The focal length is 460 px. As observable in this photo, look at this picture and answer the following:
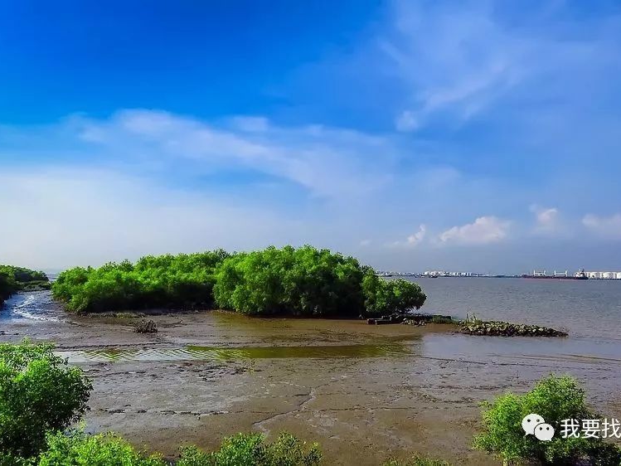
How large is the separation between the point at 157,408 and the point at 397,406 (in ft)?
31.2

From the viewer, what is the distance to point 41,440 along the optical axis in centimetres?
878

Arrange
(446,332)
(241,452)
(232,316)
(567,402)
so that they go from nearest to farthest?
(241,452) < (567,402) < (446,332) < (232,316)

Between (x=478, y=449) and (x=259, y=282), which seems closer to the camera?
(x=478, y=449)

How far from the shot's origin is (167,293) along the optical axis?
62.2 metres

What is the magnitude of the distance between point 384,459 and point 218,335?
2639cm

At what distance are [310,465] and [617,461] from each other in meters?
7.41

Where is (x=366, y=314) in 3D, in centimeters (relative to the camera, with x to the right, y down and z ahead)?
(633, 951, 5360)

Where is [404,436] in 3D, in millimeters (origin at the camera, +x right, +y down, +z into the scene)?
(3065, 6744, 15411)

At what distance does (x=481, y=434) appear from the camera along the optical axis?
42.3ft

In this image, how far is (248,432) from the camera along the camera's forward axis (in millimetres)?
15173

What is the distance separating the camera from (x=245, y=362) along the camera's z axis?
26.6 metres

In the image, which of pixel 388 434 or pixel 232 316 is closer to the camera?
pixel 388 434

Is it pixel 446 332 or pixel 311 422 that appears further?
pixel 446 332

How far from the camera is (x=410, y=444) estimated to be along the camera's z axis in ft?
48.6

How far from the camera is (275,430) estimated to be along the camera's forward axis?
1557cm

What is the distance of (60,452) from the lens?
6.71 meters

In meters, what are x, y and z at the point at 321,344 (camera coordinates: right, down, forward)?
(0.76, 8.39, 34.46)

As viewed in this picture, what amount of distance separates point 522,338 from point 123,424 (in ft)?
113

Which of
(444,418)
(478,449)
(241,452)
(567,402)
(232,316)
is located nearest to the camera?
(241,452)

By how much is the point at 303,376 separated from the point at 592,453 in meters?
14.3

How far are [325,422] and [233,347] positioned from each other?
55.3 feet

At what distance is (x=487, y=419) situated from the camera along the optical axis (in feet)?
41.2
